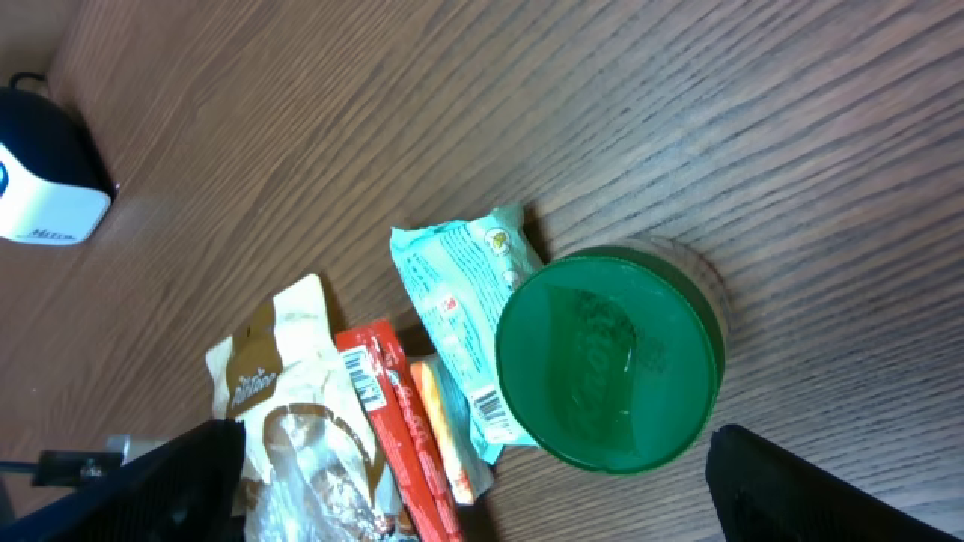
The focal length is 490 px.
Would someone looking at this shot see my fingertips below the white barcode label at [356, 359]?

Yes.

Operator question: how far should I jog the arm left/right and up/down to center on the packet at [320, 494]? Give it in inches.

3.8 in left; 7.0 in down.

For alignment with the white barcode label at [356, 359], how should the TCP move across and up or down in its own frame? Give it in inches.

2.5 in left; 2.9 in down.

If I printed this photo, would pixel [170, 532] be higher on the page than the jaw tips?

No.

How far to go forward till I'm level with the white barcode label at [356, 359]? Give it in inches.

5.3 in.

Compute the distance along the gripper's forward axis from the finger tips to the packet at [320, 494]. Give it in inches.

5.5 in.

